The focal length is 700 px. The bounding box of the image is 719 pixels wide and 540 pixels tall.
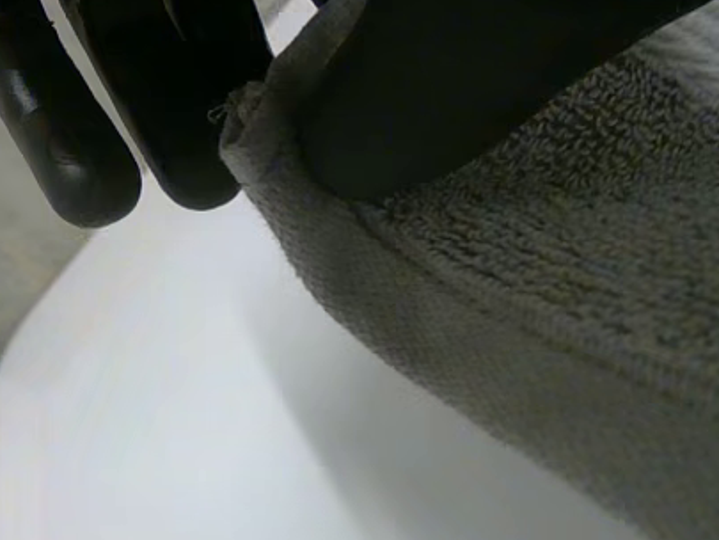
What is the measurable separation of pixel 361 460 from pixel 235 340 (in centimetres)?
12.4

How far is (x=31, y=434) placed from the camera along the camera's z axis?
16.71 inches

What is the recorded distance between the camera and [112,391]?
0.388 metres

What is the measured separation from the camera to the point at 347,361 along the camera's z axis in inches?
10.85

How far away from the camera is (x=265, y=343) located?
0.323 meters

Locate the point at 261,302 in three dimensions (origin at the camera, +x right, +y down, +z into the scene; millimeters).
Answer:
(-49, 16, 346)

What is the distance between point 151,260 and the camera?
0.453 m

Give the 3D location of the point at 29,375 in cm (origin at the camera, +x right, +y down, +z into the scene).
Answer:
(-23.4, 7.6, 47.8)

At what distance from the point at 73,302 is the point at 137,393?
16.2cm

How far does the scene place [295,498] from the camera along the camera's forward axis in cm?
25.1

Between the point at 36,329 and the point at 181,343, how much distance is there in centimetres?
21.6

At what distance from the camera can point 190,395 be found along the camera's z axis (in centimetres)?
33.8

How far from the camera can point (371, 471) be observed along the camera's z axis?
233mm

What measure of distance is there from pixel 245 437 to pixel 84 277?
280 millimetres

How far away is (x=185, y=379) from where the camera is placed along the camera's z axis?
35.1 centimetres

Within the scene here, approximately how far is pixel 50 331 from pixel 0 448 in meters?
0.092

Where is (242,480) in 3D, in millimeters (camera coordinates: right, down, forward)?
(-47, 83, 277)
